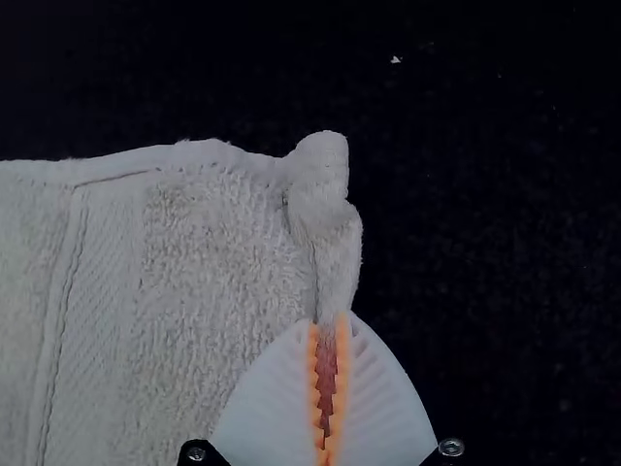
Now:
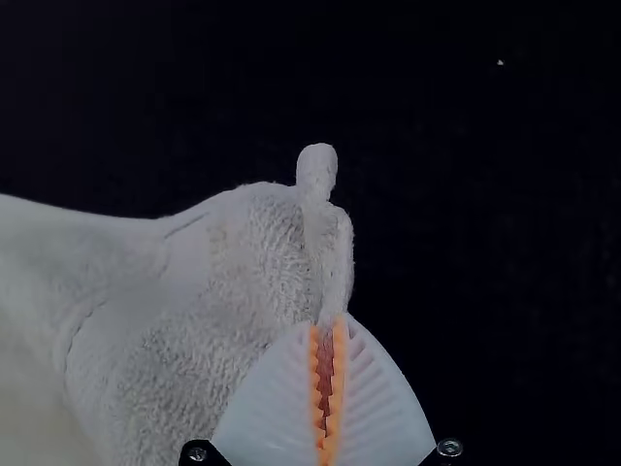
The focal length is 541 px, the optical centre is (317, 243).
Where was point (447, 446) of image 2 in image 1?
on the gripper
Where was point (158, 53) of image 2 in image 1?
out of view
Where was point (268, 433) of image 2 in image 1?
moved
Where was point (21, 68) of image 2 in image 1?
out of view
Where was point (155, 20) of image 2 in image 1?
out of view
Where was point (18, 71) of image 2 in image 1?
out of view
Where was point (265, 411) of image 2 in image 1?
moved
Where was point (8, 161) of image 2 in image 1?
out of view
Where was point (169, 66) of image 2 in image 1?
out of view
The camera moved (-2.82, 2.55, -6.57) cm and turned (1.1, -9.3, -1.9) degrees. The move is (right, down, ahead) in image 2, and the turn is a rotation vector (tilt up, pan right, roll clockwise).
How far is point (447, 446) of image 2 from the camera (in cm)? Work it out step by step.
In image 1: it moves with the camera, so can't triangulate
Estimated depth ≈ 8.7 cm
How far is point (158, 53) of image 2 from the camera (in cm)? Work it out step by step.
In image 1: out of view, so can't triangulate
Estimated depth ≈ 26.6 cm
